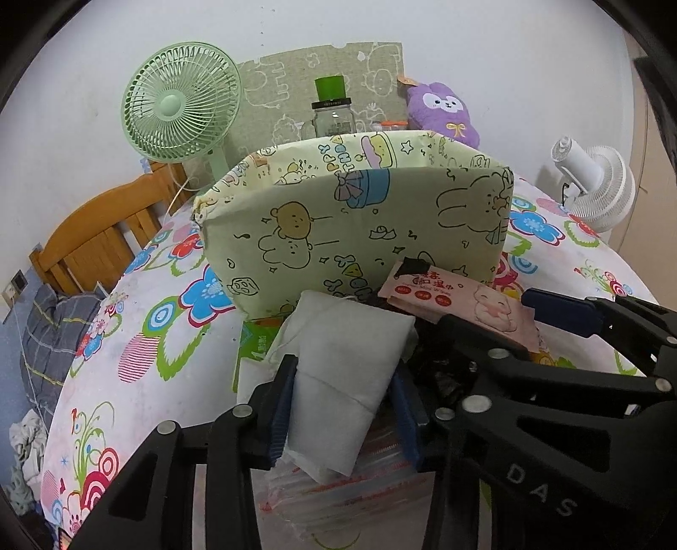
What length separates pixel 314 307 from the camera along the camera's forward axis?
125mm

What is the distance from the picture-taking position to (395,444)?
11.2 cm

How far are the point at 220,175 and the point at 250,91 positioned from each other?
219mm

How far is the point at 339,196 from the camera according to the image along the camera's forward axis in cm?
12.4

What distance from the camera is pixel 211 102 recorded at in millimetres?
269

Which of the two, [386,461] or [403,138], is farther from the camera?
[403,138]

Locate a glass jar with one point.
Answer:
(334, 118)

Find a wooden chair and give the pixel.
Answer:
[97,236]

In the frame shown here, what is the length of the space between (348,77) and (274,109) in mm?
180

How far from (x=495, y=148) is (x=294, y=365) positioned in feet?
2.46

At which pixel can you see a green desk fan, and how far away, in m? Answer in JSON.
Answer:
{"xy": [182, 103], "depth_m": 0.247}

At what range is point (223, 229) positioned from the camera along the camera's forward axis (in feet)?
0.43

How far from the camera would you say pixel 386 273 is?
0.16m

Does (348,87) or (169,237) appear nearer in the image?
(169,237)

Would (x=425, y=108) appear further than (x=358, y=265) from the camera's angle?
Yes

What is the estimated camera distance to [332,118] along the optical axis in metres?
0.38

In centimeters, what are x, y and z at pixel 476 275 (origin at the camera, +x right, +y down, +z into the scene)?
(9.5, -1.4, 16.5)

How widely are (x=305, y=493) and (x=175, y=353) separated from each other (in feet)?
0.49

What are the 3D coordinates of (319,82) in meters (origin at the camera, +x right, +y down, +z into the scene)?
(-0.038, -0.369, 0.338)

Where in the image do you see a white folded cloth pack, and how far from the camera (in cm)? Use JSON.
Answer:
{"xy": [338, 380], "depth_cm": 9.2}

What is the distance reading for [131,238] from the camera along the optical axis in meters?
0.59

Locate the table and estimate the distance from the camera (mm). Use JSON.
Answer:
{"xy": [140, 380], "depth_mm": 160}

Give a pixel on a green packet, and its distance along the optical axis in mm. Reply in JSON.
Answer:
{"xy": [258, 343], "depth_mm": 153}
